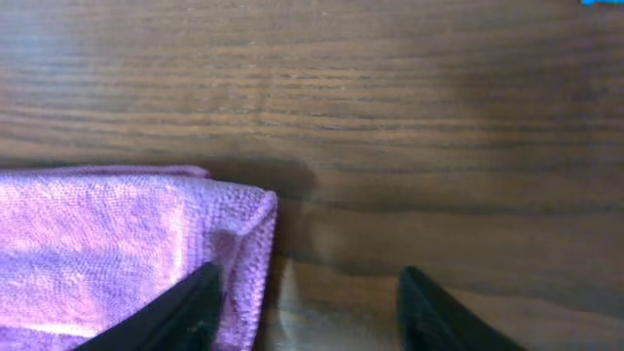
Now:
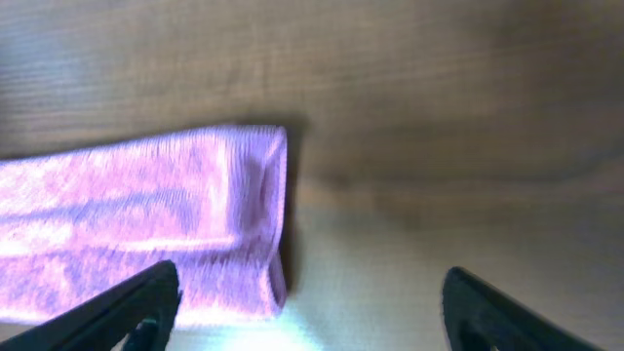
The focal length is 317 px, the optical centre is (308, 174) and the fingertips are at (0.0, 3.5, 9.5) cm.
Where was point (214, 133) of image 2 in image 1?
[174, 181]
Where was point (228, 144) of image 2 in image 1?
[192, 203]
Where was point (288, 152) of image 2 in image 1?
[276, 224]
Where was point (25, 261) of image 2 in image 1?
out of view
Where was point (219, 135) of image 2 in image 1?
[182, 186]
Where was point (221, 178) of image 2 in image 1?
[175, 249]
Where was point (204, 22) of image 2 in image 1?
[191, 30]
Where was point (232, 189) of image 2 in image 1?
[186, 269]
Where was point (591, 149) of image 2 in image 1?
out of view
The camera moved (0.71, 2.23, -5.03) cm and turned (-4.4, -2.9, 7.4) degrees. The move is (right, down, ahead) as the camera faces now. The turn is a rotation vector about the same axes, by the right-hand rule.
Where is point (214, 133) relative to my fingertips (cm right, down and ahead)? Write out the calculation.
Same point in image 1: (174, 181)
Lens distortion: small
Corrected for the turn = (174, 181) rotated by (4.4, 2.9, -7.4) degrees = (193, 173)
Parallax in y = 173 - 133 = 40 px
Pixels from centre = 173 - 174 = -1 px
Depth = (focal length · move down - pixels from centre · move ahead) / parallax = (317 · 2.23 - (-1) · (-5.03)) / 40 = (706.91 - 5.03) / 40 = 701.88 / 40 = 17.5 cm
Right of the camera = (x - centre x) · depth / focal length = (214 - 308) · 17.5 / 317 = -5.2 cm
Down from the camera = (y - centre y) · depth / focal length = (133 - 174) · 17.5 / 317 = -2.3 cm
From the fingertips = (right, down, depth) - fingertips = (-5.2, -2.3, 17.5) - (0.0, 3.5, 9.5) = (-5.2, -5.8, 8.0) cm
Between the fingers? no
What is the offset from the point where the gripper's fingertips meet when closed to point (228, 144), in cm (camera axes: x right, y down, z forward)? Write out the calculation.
Same point in image 1: (192, 203)
Lens distortion: small
Corrected for the turn = (192, 203) rotated by (4.4, 2.9, -7.4) degrees = (213, 192)
Parallax in y = 192 - 144 = 48 px
Pixels from centre = 192 - 174 = 18 px
Depth = (focal length · move down - pixels from centre · move ahead) / parallax = (317 · 2.23 - 18 · (-5.03)) / 48 = (706.91 - (-90.54)) / 48 = 797.45 / 48 = 16.6 cm
Right of the camera = (x - centre x) · depth / focal length = (228 - 308) · 16.6 / 317 = -4.2 cm
Down from the camera = (y - centre y) · depth / focal length = (144 - 174) · 16.6 / 317 = -1.6 cm
From the fingertips = (right, down, depth) - fingertips = (-4.2, -1.6, 16.6) - (0.0, 3.5, 9.5) = (-4.2, -5.1, 7.1) cm
Between the fingers? no
